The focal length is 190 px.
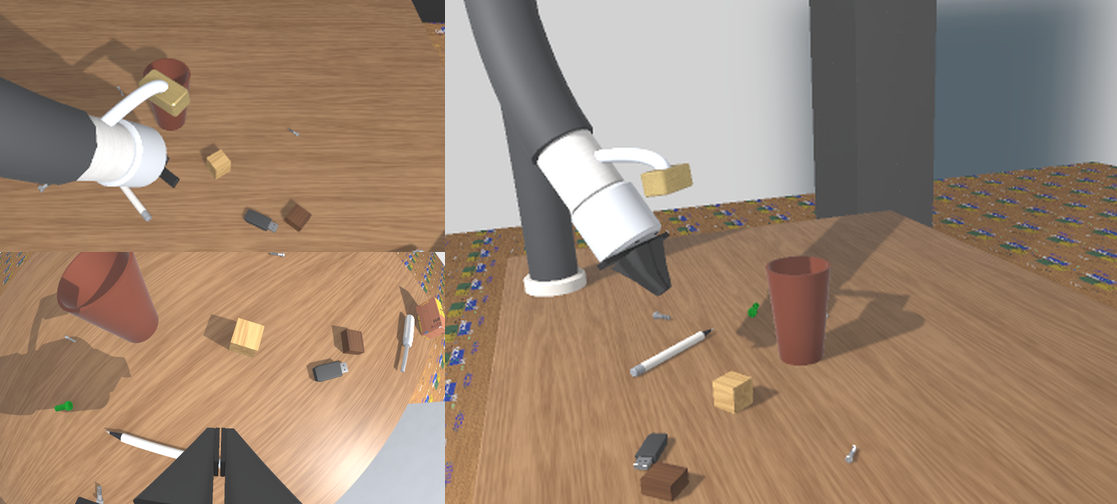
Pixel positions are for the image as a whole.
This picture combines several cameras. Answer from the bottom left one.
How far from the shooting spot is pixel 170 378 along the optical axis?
8.06 inches

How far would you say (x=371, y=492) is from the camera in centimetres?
36.2

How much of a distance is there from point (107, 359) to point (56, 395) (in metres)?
0.102

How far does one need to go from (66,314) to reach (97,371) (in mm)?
120

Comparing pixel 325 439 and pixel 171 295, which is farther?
pixel 171 295

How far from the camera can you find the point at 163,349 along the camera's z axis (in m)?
0.209

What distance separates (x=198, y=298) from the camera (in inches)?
8.59

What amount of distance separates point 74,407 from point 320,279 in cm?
37.7

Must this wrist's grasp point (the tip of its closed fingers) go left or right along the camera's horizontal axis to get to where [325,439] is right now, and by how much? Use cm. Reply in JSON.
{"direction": "right", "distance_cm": 12.1}

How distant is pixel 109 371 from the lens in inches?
8.04

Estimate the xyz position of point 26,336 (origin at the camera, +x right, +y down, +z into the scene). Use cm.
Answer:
(-34.4, -7.3, 21.0)

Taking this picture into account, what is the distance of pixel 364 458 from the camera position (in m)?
0.194

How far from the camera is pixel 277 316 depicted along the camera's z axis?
0.712 feet

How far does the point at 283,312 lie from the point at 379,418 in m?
0.197

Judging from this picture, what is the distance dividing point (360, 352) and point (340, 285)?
0.355 ft

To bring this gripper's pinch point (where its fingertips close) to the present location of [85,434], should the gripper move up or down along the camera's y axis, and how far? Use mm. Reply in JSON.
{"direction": "down", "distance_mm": 40}

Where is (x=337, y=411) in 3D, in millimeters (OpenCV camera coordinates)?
(138, 41, 202)

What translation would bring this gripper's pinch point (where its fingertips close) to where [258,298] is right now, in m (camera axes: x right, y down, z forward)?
(0.044, -0.127, 0.120)

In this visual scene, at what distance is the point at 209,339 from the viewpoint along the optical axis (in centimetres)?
21.1

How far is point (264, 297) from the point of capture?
22.0cm

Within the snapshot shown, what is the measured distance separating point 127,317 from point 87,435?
0.159 meters

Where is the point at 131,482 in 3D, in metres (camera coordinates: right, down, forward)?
(-0.105, 0.122, 0.187)

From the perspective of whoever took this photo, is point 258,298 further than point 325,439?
Yes

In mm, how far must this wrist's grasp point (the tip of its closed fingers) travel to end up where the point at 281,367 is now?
135
